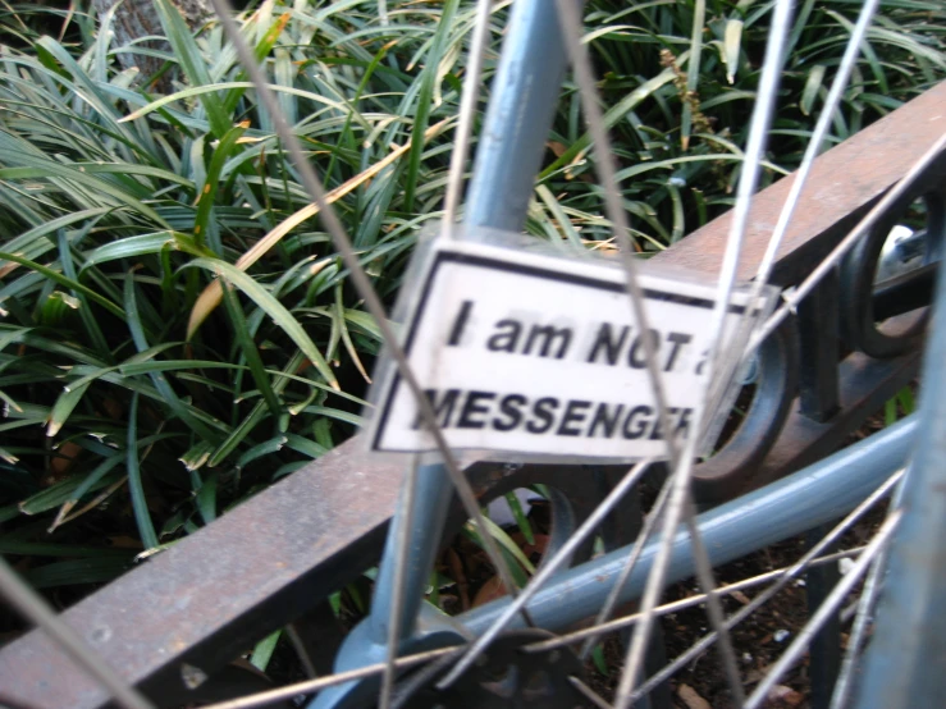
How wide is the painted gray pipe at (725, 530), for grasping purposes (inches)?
0.7 inches
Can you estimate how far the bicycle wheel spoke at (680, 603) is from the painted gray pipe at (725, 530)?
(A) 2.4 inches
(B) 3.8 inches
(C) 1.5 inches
C
